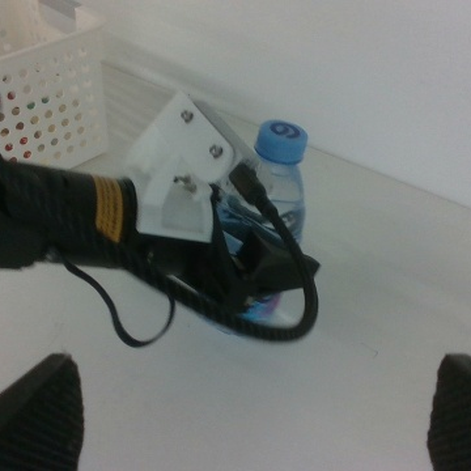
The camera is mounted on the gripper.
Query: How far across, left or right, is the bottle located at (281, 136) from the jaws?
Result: right: 2.3 centimeters
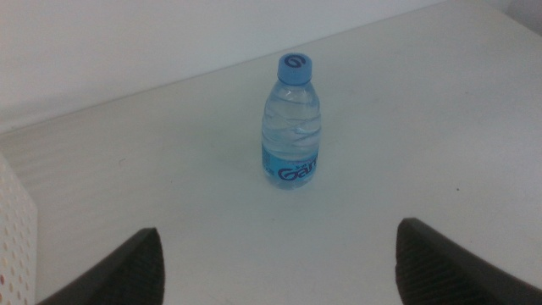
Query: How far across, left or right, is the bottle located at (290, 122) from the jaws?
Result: right: 1.6 centimeters
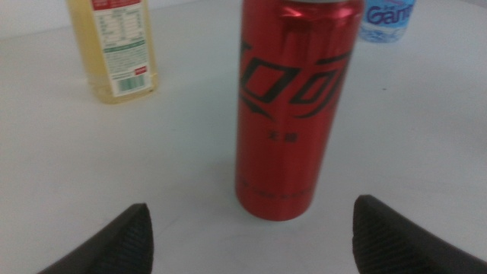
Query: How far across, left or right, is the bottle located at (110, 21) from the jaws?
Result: left: 11.2 centimeters
